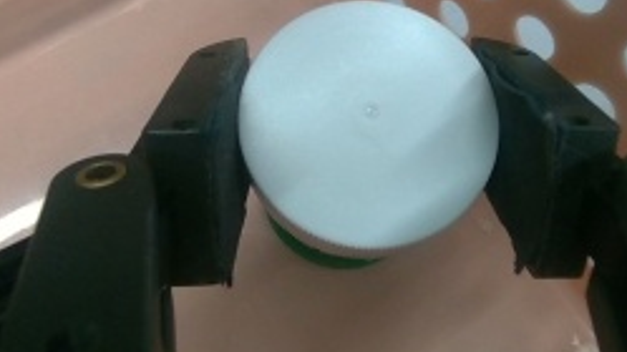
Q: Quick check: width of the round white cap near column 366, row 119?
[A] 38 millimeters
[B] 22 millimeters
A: A
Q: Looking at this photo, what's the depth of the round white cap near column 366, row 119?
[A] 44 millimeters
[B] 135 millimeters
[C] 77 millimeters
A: C
